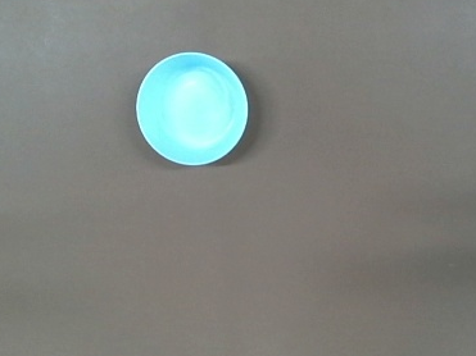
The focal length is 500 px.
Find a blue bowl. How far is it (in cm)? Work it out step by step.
Position in the image: (193, 104)
Edges: (191, 53), (191, 164)
Apparent size = 164 - 53 = 111 px
Real size: about 12.1 cm
Distance = focal length * real size / apparent size = 500 * 12.1 / 111 = 54.5 cm
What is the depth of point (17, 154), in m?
0.593
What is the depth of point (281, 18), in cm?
54.3
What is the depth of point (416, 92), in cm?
54.9
